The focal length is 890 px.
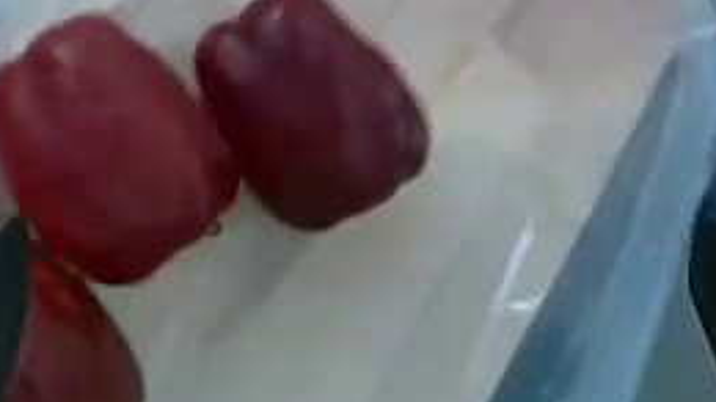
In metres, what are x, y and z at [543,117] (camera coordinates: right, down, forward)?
(0.085, -0.040, 0.419)

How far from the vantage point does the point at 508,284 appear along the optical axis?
0.409 m

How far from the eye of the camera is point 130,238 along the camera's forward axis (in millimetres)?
248

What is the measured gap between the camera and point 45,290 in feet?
0.804

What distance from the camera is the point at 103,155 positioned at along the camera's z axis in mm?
241

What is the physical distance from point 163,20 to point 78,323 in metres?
0.127

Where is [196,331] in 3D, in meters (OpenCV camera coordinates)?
(-0.061, 0.048, 0.336)

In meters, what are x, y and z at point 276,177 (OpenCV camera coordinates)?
(-0.026, -0.008, 0.277)

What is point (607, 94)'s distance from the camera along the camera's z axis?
43.8 centimetres

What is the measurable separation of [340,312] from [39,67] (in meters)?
0.172

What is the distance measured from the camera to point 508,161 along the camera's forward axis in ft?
1.340

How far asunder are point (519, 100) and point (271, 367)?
164 mm

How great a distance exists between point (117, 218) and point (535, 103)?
0.760 ft

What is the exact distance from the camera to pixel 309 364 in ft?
1.182

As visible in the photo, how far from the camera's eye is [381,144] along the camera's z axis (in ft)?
0.894

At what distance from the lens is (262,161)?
276 mm

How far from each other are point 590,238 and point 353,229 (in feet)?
0.418
